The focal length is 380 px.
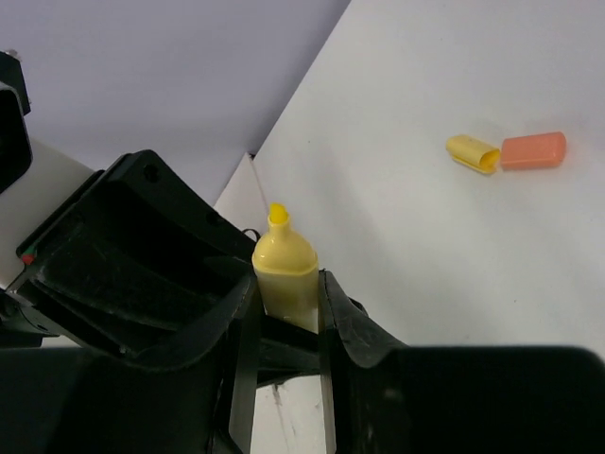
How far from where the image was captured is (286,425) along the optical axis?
0.48 meters

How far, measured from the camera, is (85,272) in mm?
128

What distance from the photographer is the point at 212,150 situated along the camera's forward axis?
2.115ft

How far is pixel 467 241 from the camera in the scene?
31.2 cm

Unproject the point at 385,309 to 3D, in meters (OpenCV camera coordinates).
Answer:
(0.081, 0.080, 0.373)

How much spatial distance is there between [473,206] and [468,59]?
13.6cm

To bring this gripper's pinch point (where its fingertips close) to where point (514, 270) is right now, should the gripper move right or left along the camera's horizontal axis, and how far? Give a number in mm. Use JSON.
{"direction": "right", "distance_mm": 162}

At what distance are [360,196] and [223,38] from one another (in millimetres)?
289

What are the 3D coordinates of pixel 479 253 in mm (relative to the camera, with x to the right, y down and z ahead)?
(142, 20, 301)

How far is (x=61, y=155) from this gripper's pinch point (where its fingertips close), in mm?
109

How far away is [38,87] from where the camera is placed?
0.49 meters

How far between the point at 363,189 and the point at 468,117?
13.5 centimetres

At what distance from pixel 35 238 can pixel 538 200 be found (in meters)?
0.30

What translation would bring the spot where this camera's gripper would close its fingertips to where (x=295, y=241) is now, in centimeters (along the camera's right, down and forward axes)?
(0.2, -1.5, -2.3)

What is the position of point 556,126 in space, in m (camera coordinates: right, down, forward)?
(0.181, -0.075, 0.266)

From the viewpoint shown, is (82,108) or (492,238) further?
(82,108)

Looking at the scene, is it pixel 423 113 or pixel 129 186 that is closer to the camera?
pixel 129 186

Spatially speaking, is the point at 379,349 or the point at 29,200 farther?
the point at 29,200

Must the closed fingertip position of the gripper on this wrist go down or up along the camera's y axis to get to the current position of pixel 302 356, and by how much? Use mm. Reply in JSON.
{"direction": "down", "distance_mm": 32}

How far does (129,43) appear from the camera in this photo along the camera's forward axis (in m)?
0.47

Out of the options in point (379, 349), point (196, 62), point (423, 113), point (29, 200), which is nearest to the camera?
point (379, 349)

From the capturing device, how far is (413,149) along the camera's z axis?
0.37 meters

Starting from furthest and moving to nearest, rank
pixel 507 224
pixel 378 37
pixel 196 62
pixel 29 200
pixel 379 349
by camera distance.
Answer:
pixel 196 62
pixel 378 37
pixel 507 224
pixel 29 200
pixel 379 349

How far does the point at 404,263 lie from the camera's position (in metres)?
0.36

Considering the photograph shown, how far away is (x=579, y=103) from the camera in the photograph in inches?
10.11

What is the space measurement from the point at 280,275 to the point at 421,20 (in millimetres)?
368

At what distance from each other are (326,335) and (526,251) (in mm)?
241
